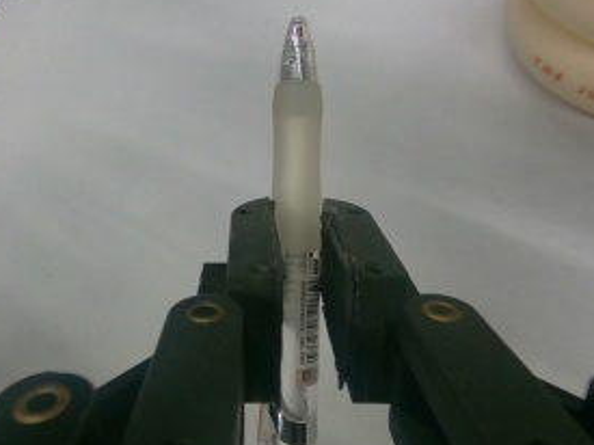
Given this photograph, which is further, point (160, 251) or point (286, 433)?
point (160, 251)

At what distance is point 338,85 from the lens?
20.6 centimetres

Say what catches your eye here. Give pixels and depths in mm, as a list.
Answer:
- pen (297, 137): 86 mm

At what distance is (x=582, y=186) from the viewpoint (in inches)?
6.32

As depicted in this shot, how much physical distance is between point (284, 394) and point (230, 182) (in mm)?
134

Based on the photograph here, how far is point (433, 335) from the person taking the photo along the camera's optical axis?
66 millimetres

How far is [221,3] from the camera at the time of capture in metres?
0.250

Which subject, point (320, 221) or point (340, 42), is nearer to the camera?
point (320, 221)

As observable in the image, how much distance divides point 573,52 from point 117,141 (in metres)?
0.203

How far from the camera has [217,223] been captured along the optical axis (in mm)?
205

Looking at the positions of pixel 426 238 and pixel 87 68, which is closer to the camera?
pixel 426 238

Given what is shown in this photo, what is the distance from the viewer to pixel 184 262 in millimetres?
204

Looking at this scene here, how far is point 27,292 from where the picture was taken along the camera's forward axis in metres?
0.231

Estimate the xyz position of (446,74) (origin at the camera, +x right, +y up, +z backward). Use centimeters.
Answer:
(5.9, 5.9, -19.0)

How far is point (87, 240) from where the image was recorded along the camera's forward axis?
228 mm

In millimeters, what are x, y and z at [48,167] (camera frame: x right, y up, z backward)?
(-142, 32, -256)

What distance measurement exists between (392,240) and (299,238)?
94 mm

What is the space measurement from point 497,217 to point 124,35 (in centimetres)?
22.9
